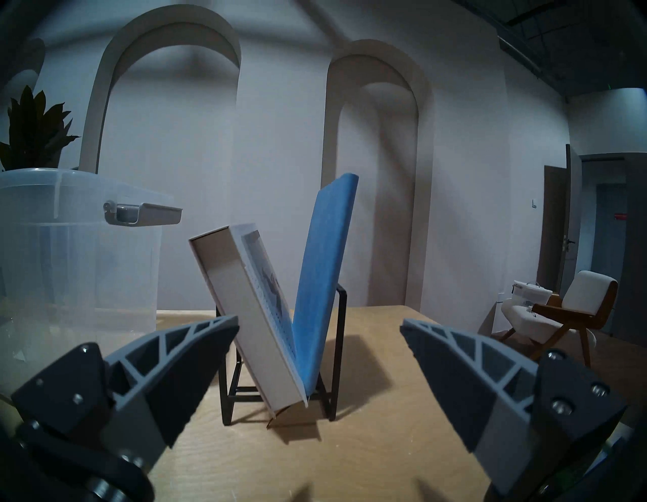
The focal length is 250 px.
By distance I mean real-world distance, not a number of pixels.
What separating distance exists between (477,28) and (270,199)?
234.3 centimetres

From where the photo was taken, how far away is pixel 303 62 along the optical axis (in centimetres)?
128.3

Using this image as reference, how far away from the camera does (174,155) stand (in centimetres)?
131.8

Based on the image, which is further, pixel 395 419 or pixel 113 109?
pixel 113 109

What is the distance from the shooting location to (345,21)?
4.325ft

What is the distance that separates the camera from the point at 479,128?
66.93 inches

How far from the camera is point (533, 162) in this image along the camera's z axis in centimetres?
224.1

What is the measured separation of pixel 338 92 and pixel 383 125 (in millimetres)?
390

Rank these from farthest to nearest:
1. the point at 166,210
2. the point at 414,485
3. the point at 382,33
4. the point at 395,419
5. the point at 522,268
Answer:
the point at 522,268 > the point at 382,33 > the point at 166,210 > the point at 395,419 > the point at 414,485

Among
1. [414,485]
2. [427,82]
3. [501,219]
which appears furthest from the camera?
[501,219]

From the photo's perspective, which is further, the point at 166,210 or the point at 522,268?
the point at 522,268

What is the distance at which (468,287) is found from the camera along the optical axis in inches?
71.40

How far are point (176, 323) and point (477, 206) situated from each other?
202.2 cm

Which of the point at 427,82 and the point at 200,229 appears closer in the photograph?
the point at 200,229

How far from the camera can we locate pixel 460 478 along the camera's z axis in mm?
166

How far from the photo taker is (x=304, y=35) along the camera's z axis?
1264 millimetres

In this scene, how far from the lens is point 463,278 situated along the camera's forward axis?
5.863ft

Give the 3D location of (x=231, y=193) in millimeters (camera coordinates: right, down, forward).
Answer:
(-467, -299, 1269)

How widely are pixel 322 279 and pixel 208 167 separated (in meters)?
1.427

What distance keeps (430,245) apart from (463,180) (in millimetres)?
554

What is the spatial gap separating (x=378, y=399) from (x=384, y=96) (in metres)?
1.919

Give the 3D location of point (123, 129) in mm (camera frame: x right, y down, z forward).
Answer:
(-1128, -693, 1211)

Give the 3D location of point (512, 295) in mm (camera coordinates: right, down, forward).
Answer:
(1648, 389, 1911)
